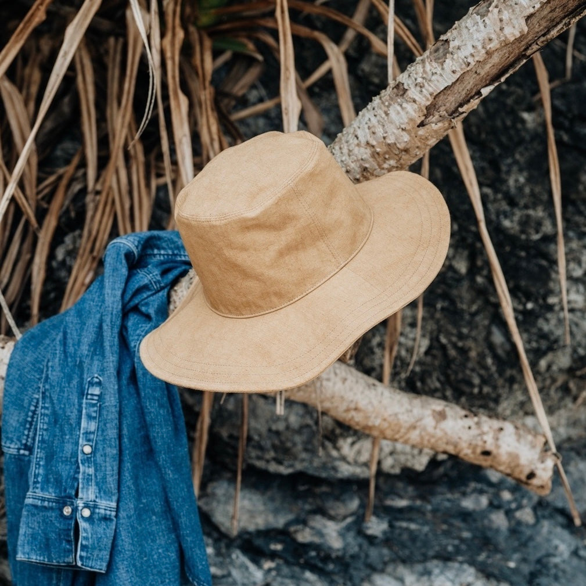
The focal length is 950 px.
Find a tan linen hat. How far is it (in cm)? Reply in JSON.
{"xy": [290, 263], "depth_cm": 95.1}
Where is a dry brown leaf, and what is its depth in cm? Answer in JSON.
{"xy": [554, 182], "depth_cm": 132.1}
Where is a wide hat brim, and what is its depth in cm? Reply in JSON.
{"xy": [316, 312], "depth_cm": 94.7}
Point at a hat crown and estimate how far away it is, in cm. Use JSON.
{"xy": [270, 222], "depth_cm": 92.8}
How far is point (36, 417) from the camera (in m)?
1.129
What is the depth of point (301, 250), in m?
0.955
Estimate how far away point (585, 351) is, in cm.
178.5
